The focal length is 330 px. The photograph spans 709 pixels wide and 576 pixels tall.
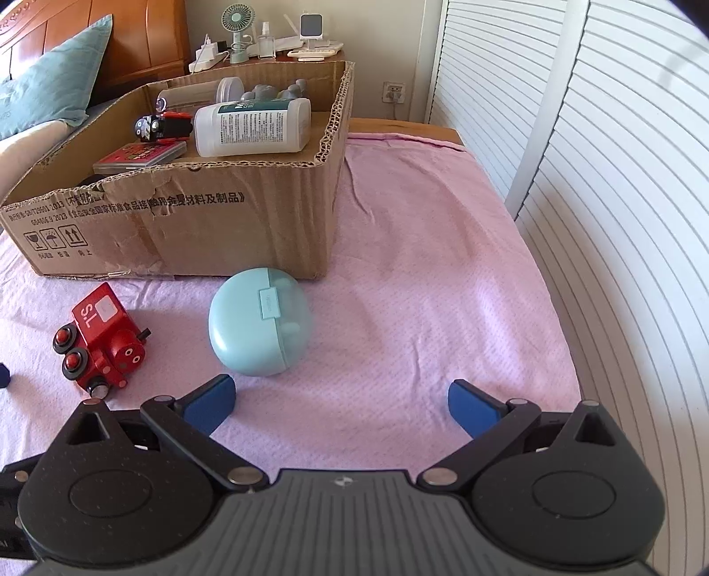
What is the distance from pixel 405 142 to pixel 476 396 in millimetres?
274

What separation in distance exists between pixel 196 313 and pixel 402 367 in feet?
0.380

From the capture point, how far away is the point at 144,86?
0.274 meters

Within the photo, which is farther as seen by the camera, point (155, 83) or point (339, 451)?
point (155, 83)

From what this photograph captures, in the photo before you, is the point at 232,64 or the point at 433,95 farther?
the point at 433,95

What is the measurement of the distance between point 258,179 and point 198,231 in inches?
1.87

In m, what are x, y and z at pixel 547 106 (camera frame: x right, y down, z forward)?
(0.310, -0.299, 0.362)

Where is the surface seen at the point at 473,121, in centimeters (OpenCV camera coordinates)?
(33.9, -47.3, 71.6)

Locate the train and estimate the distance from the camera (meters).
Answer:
(100, 350), 0.131 meters

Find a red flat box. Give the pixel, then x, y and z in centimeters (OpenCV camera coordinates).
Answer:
[138,155], at (-18.4, -13.3, 23.3)

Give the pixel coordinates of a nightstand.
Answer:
(286, 58)

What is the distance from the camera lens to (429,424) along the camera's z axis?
14.1 cm

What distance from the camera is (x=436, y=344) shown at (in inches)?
6.53

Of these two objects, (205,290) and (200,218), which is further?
(205,290)

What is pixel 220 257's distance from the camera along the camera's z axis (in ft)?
0.559

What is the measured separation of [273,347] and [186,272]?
8.3cm

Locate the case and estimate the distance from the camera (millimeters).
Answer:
(259, 328), 145 millimeters

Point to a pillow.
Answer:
(49, 98)

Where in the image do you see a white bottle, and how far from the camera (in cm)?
[253, 129], 21.2 cm

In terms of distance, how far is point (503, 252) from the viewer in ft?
0.673

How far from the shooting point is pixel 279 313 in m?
0.150

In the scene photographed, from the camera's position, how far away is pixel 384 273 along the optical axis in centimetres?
19.5

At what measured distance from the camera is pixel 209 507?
4.5 cm
